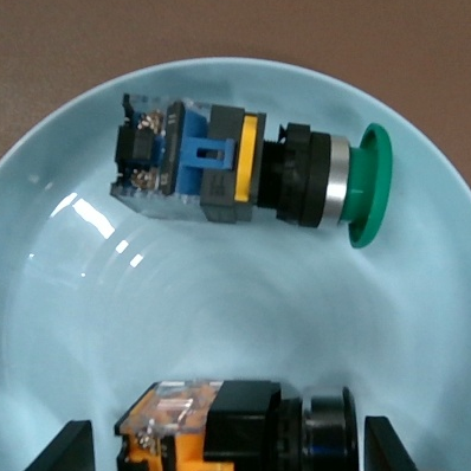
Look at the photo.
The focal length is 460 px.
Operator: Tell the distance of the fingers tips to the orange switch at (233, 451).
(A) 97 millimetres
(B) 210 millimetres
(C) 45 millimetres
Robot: C
